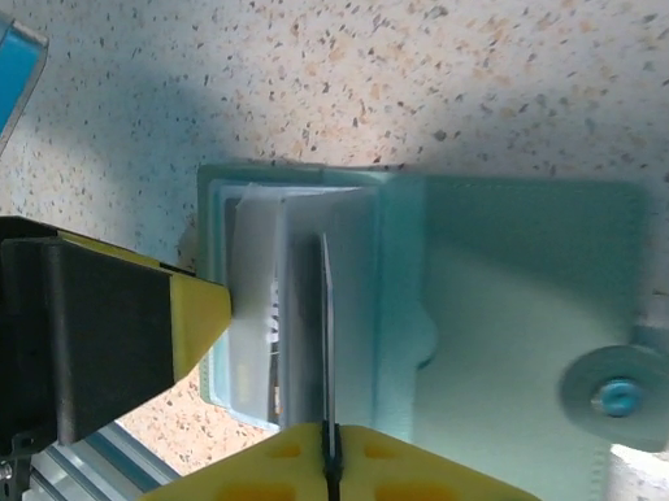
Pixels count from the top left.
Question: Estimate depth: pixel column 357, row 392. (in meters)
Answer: 0.163m.

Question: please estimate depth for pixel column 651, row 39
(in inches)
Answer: 5.1in.

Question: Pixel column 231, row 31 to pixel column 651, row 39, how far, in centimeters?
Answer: 14.3cm.

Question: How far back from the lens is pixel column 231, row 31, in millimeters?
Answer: 199mm.

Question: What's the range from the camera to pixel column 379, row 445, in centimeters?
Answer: 7.9cm.

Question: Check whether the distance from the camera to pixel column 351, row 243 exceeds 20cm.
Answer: No.

